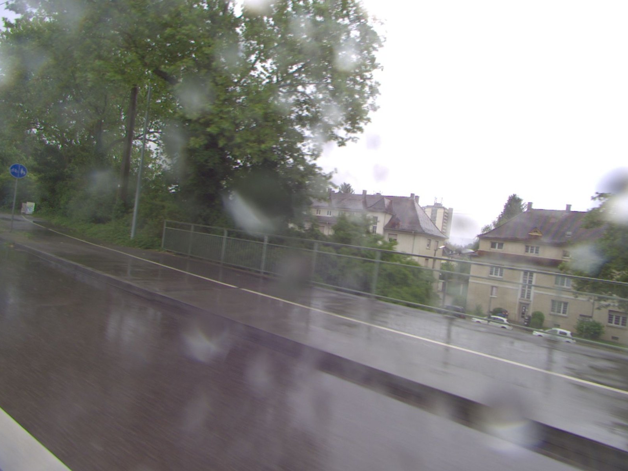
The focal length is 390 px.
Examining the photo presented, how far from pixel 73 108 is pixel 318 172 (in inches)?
728

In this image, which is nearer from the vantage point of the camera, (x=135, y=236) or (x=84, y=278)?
(x=84, y=278)

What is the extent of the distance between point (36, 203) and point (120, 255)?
39.6m

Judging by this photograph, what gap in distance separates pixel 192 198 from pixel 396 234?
146ft

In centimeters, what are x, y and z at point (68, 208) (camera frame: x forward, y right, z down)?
(2934, -1770, -186)

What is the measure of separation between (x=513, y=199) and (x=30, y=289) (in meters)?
80.5

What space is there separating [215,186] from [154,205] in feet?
22.4

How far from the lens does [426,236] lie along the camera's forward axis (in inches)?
2230

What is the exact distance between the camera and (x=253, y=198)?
51.7 ft

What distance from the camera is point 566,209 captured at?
49.1m

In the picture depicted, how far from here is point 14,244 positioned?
47.3 ft

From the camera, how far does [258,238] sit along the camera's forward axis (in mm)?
15246

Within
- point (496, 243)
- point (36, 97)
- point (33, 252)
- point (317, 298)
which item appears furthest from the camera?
point (496, 243)

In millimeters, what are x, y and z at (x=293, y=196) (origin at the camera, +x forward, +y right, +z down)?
(15998, -814, -1539)

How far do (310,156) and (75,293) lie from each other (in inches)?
425

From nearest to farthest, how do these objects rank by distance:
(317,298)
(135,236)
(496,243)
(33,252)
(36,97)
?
(317,298)
(33,252)
(135,236)
(36,97)
(496,243)

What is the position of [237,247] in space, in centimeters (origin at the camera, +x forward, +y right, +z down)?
(1455, -282, 45)

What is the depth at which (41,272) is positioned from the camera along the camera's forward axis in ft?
31.6

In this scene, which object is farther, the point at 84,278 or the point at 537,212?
the point at 537,212

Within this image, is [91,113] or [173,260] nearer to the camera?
[173,260]

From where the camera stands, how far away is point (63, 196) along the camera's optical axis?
3005cm

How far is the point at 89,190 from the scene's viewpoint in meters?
28.1

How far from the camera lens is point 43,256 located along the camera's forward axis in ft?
40.0
